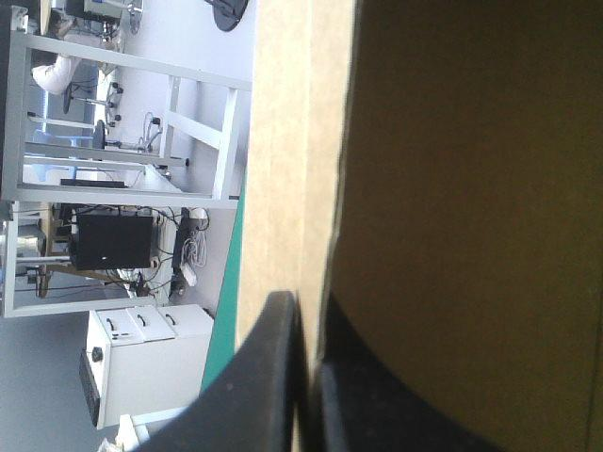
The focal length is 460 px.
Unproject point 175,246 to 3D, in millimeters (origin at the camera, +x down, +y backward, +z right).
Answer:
(229, -2447, -641)

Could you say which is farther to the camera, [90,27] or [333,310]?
[90,27]

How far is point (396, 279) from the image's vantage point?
171 mm

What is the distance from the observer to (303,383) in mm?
89

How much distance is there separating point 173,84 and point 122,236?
32.29 inches

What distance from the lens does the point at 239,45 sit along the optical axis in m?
1.974

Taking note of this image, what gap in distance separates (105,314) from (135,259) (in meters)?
0.446

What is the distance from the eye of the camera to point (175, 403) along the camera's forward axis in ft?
6.697

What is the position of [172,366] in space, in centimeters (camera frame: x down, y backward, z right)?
(70.1, -199.8, -53.2)

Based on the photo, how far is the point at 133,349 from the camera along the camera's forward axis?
188.0cm

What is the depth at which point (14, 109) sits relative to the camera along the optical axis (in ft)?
4.331

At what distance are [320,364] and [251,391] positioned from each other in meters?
0.014

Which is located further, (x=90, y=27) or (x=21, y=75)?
(x=90, y=27)

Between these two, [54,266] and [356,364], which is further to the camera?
[54,266]

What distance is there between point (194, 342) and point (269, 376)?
2092 mm

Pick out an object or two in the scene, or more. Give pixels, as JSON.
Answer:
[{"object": "board", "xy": [452, 188]}]

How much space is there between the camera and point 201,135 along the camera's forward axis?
1.988m

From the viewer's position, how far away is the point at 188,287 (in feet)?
8.255
